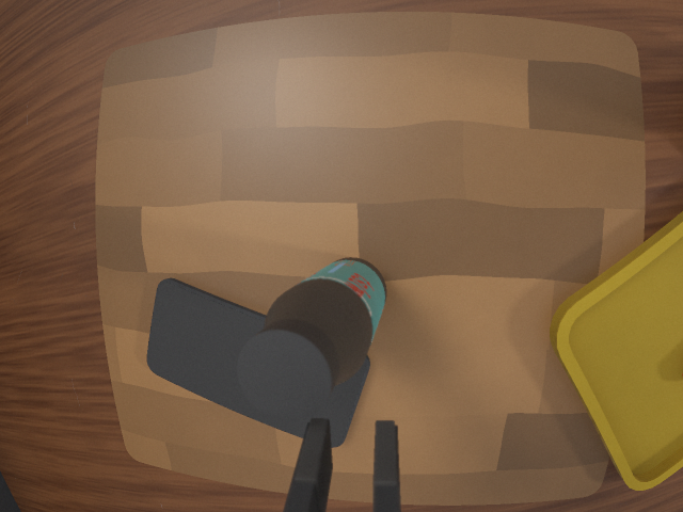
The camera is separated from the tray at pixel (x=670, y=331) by 215 mm.
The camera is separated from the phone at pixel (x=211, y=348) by 267 mm.
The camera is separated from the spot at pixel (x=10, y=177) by 302 mm.
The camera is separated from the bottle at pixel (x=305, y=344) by 119 mm.
